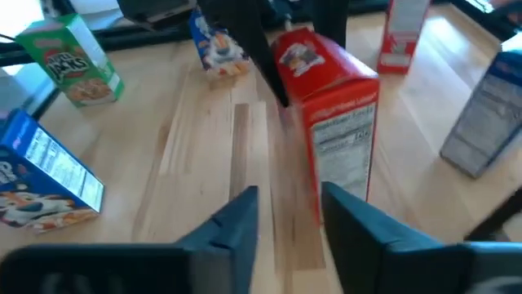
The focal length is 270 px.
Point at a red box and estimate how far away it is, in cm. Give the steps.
Position in the image: (406, 13)
Edge pixels: (384, 30), (417, 40)
Size in pixels = sqrt((417 - 384)^2 + (40 - 30)^2) = 34 px
Actual size: about 4.3 cm
Distance from the camera = focal length * actual size / size in pixels = 270 * 4.3 / 34 = 34.1 cm
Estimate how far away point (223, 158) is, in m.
0.316
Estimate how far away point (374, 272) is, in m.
0.062
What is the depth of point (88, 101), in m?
0.415
